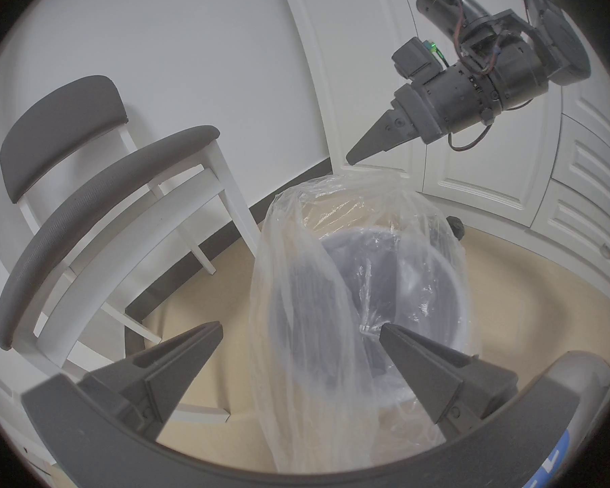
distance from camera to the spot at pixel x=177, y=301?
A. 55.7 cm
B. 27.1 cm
A.
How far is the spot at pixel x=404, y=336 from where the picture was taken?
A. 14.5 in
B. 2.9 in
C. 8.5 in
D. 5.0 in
B.
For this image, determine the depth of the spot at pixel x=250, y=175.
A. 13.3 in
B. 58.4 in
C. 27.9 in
C.
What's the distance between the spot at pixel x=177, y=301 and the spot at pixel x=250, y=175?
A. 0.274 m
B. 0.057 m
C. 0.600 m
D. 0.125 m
C.
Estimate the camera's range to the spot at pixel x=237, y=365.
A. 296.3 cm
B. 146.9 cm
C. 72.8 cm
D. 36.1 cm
D.
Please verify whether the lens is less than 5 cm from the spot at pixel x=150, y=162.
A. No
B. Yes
A.
